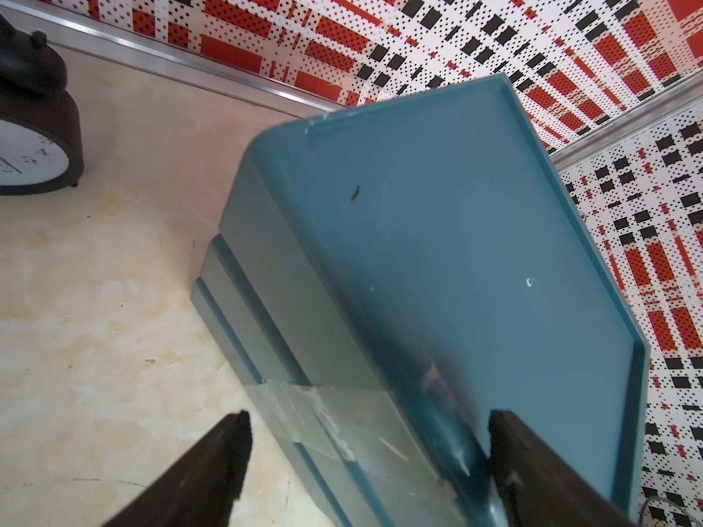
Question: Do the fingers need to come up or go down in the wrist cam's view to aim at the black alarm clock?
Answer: To face the black alarm clock head-on, the arm should shift in its camera frame up.

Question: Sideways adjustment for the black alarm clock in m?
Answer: To be in line with the black alarm clock, the fingertips should slide 0.191 m left.

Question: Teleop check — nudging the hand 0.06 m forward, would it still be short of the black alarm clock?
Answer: Yes.

